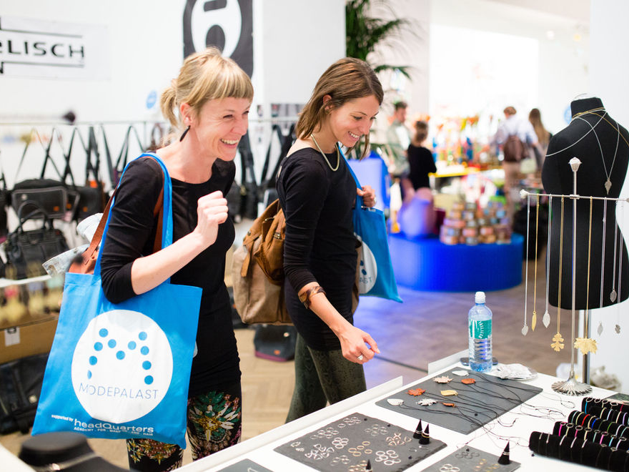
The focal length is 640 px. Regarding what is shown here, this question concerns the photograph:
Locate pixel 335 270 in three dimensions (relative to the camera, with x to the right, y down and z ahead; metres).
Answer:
(0.06, 0.11, 1.96)

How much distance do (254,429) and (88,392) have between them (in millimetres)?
1975

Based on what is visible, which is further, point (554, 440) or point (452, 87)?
point (452, 87)

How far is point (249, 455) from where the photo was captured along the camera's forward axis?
145 cm

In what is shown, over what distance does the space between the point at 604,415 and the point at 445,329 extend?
3.50 metres

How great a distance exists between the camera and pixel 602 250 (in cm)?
219

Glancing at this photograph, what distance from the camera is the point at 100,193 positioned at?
189 inches

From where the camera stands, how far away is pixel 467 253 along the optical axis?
6.18 m

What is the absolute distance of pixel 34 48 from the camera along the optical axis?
485 cm

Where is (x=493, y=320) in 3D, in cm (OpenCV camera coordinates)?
(146, 69, 520)

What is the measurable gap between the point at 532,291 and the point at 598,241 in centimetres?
408

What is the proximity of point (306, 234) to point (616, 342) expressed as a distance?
7.09ft

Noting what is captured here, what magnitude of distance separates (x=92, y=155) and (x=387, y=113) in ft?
12.8

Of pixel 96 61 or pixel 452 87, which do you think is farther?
pixel 452 87

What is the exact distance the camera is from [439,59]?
11.0 meters

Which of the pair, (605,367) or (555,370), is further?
(555,370)

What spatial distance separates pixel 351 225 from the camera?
1999 millimetres

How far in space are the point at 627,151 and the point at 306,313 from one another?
4.30ft

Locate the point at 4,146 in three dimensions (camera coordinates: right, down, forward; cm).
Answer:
(-231, -67, 474)

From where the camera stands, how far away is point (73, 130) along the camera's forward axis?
15.5 ft

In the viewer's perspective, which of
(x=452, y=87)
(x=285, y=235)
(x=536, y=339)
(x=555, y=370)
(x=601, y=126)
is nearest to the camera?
(x=285, y=235)

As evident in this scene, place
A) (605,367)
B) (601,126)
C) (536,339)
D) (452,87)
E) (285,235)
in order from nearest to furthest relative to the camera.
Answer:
(285,235), (601,126), (605,367), (536,339), (452,87)

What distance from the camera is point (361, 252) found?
2.21 m
